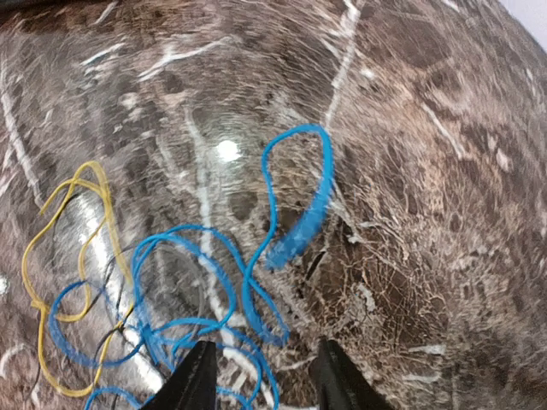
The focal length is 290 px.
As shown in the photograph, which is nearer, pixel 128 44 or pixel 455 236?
pixel 455 236

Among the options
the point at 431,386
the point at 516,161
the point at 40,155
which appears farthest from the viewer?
the point at 40,155

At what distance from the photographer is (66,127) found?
17.8 centimetres

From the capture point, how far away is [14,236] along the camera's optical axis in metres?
0.161

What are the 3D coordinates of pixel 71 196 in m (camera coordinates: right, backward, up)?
(-0.128, -0.164, 0.006)

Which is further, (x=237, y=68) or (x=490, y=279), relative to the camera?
(x=237, y=68)

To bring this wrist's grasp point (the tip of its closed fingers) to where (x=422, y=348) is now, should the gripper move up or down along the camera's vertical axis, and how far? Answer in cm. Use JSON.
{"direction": "down", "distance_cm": 2.4}

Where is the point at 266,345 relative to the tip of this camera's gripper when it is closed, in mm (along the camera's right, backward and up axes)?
(0, -42, -18)

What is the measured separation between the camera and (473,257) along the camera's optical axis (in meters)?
0.136

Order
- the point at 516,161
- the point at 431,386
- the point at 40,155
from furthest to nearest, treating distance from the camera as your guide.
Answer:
the point at 40,155 → the point at 516,161 → the point at 431,386

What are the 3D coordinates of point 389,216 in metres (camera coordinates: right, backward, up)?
(0.066, -0.146, -0.006)

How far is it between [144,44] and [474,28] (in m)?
0.278

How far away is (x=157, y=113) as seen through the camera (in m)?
0.173

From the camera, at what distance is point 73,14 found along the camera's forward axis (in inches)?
8.61

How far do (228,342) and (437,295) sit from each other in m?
0.113

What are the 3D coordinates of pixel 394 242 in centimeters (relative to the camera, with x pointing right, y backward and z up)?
(6.8, -14.3, -1.9)

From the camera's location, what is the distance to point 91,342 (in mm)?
140

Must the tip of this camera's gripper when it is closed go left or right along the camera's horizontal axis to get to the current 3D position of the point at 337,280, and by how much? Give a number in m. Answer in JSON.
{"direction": "right", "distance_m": 0.036}

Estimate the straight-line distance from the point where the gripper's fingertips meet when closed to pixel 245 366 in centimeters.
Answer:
5.0

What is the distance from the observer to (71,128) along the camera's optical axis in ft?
0.583

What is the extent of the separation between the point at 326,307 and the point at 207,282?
62 mm

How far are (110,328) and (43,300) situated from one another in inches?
2.33

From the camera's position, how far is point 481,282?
0.132m

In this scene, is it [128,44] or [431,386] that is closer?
[431,386]

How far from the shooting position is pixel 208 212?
0.154 meters

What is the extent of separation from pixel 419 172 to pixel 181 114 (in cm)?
14.6

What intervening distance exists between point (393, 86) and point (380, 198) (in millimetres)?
77
